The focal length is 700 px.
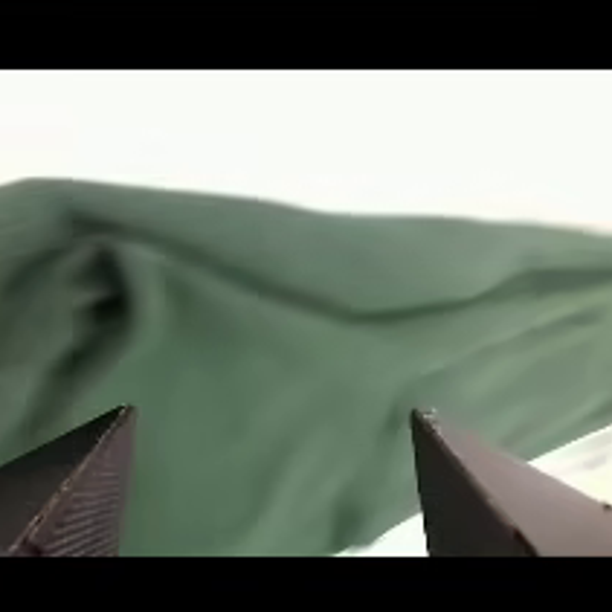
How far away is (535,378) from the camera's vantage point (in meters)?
0.473

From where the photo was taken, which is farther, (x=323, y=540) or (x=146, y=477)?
(x=323, y=540)

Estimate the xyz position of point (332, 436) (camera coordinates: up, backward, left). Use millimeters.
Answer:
(-62, -331, -12)

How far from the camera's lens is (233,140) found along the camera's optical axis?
24.3 centimetres

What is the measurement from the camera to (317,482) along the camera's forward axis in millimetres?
332

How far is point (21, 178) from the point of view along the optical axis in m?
0.195

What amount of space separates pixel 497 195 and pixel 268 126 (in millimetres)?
168

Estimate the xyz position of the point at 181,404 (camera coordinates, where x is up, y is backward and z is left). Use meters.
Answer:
(-0.037, -0.260, 0.047)

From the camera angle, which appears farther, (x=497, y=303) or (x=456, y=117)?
(x=497, y=303)

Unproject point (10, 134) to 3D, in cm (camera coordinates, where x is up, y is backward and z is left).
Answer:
(4.7, -19.0, 8.1)

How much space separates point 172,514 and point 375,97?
0.187 m

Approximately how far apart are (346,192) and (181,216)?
82 millimetres

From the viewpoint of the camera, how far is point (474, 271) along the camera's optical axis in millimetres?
380

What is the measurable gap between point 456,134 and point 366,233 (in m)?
0.072

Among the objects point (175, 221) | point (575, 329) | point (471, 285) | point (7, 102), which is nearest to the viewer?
point (7, 102)

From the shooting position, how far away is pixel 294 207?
0.894 feet

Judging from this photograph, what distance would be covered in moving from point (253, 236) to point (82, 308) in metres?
0.072

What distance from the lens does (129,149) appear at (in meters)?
0.216

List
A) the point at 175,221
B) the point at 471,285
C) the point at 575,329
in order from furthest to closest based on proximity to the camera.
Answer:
the point at 575,329
the point at 471,285
the point at 175,221

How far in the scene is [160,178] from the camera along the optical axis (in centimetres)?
22.7

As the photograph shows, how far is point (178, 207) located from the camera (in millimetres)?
235

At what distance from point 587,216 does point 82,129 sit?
355 mm

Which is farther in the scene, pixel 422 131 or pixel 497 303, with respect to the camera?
pixel 497 303
